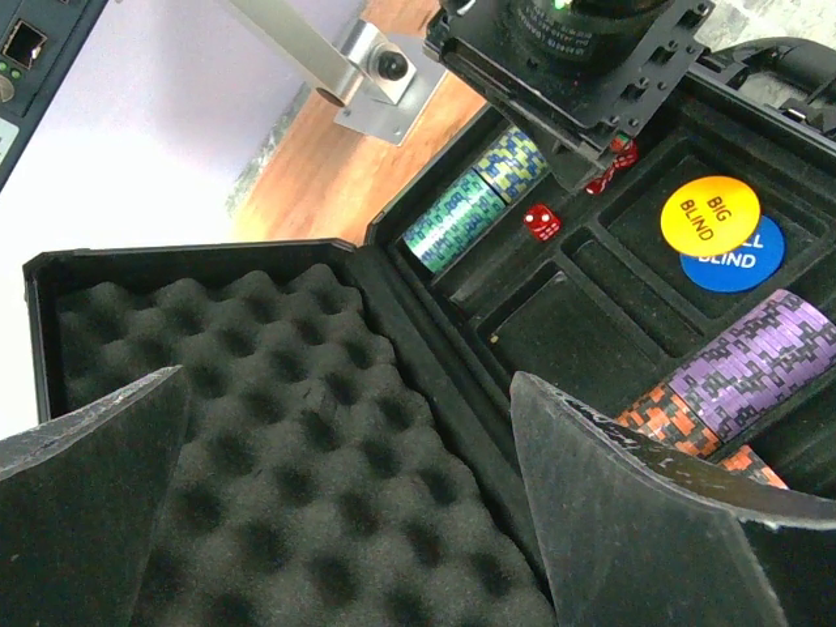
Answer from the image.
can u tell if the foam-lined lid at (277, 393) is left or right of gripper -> Left, that's it.
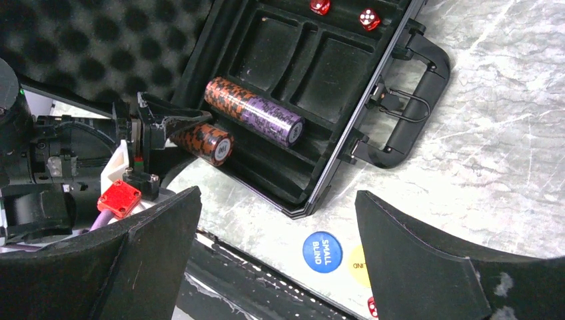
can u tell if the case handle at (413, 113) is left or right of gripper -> Right, that's it.
